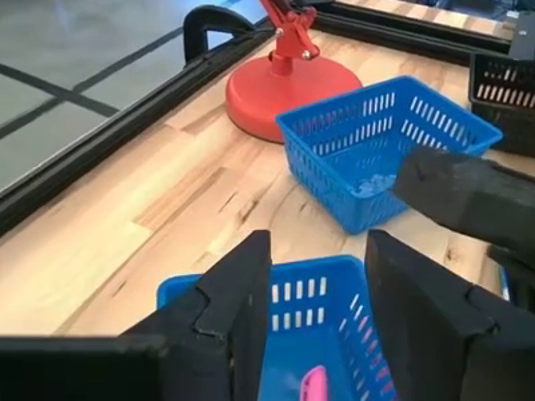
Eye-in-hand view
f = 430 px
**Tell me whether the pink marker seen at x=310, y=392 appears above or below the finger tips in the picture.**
Below

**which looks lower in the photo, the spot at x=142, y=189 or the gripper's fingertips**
The gripper's fingertips

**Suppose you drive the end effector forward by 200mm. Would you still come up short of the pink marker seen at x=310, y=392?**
No

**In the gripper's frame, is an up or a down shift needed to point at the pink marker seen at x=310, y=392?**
Down

